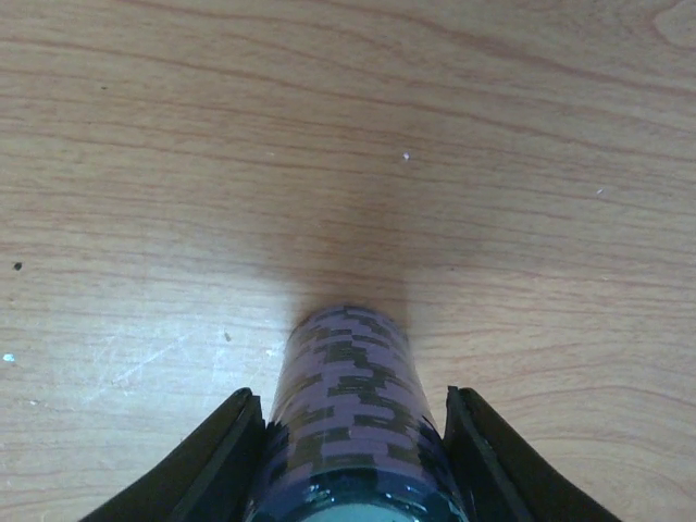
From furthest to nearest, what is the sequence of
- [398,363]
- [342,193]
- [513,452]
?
1. [342,193]
2. [398,363]
3. [513,452]

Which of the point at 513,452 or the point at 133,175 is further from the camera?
the point at 133,175

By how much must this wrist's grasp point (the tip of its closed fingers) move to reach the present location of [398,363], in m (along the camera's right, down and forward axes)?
(0.011, -0.009, 0.006)

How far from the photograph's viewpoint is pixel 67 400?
138 mm

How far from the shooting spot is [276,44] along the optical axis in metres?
0.110

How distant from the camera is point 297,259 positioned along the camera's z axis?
127 mm

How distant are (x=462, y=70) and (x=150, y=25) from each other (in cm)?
8.2

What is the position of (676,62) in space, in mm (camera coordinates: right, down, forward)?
(90, -54, 116)

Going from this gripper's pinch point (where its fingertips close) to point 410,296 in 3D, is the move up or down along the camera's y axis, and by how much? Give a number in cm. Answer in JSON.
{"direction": "up", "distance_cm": 2.3}

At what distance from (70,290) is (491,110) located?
0.134 meters

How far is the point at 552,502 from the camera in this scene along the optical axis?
5.4cm

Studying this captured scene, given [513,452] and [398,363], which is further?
[398,363]

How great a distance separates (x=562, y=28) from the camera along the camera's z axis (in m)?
0.112

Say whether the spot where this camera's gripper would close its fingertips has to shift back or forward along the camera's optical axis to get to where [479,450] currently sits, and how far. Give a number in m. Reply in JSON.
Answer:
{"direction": "back", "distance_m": 0.028}

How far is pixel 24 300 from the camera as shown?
12.7cm

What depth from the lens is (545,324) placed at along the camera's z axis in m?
0.138

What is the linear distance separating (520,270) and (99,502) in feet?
0.545

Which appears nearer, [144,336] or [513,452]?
[513,452]

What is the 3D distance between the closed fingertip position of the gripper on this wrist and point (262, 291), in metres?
0.050

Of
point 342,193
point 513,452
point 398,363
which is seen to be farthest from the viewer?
point 342,193

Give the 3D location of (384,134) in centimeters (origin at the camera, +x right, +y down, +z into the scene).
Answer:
(1.0, -3.5, 11.8)

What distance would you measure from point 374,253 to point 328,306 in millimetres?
22

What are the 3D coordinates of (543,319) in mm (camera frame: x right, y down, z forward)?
(63, 19, 137)

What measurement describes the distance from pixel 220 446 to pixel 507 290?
99 millimetres

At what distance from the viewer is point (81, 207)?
0.120m

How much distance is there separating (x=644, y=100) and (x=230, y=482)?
139mm

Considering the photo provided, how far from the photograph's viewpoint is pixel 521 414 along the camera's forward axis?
0.485 feet
